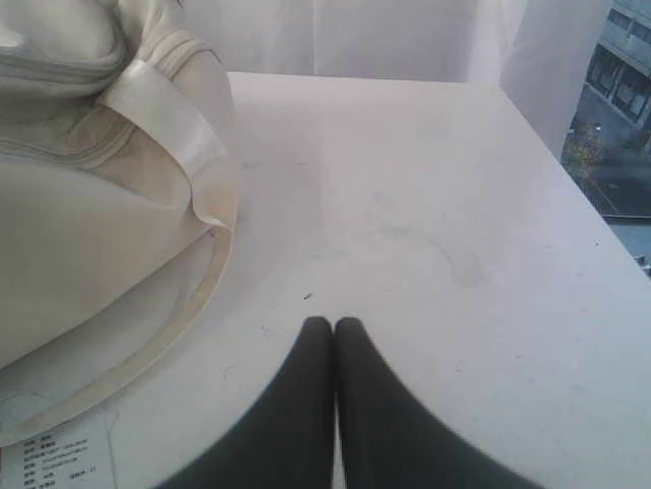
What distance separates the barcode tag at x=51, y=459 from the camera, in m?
The distance between the camera and the barcode tag at x=51, y=459 comes out to 0.252 meters.
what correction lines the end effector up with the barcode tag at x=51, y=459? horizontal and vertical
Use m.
The planar move that aligns the end effector with the barcode tag at x=51, y=459 is 0.136 meters to the left and 0.124 meters down.
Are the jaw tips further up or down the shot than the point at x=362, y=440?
In the shot, the jaw tips appear further up.
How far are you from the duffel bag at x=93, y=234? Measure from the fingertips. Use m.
The distance separating the duffel bag at x=93, y=234 from the fingertips is 0.198 meters.
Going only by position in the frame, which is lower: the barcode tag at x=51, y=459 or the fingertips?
In the frame, the barcode tag at x=51, y=459 appears lower than the fingertips.
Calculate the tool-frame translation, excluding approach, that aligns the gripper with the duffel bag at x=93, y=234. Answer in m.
The sideways and vertical offset from the gripper's axis to the duffel bag at x=93, y=234 is 0.124 meters to the left and 0.026 meters down.
